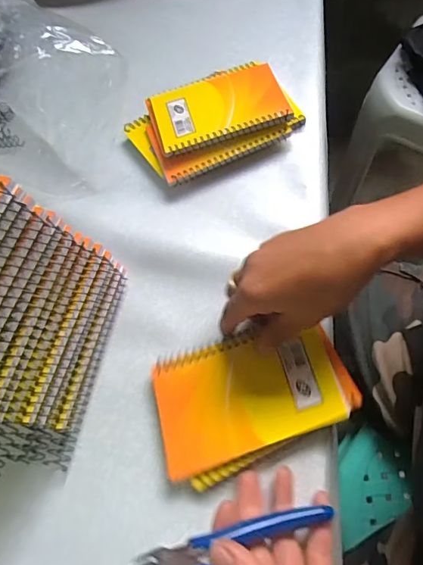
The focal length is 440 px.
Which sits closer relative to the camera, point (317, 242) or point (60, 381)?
point (317, 242)

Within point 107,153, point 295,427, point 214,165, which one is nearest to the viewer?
point 295,427

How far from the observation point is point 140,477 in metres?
0.351

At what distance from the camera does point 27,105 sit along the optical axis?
484 mm

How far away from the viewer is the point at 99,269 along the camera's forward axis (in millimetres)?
361

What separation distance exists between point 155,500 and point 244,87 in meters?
0.365

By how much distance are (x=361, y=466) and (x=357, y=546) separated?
0.075 metres

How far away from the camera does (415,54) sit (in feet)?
2.270

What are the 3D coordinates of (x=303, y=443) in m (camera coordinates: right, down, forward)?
(0.068, 0.113, 0.332)

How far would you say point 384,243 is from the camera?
0.862 ft

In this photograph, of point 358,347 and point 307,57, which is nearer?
point 307,57

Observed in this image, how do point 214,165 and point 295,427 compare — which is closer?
point 295,427

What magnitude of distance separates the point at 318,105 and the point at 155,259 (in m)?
0.236

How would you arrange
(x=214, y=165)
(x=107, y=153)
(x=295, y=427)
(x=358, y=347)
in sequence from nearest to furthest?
(x=295, y=427) < (x=214, y=165) < (x=107, y=153) < (x=358, y=347)

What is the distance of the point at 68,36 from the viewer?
1.163 feet

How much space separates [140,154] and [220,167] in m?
0.087

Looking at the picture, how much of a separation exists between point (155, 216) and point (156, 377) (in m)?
0.149

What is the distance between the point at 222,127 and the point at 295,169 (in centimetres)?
8.2

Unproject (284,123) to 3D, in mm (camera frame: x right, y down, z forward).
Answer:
(72, -157, 412)

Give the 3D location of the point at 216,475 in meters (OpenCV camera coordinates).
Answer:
(0.006, 0.130, 0.329)

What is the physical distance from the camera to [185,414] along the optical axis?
0.342 metres

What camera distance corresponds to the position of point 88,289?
1.158 feet

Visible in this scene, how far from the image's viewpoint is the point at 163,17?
0.530 m
